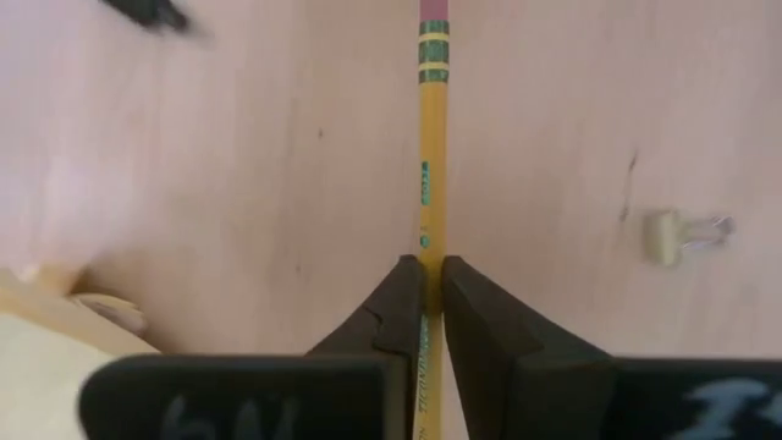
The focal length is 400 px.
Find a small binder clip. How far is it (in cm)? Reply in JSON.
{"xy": [684, 232], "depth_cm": 12.4}
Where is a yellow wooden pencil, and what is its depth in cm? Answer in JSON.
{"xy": [429, 147], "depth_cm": 10.2}
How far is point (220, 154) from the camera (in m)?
0.138
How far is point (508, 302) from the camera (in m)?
0.079
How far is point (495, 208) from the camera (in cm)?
13.0
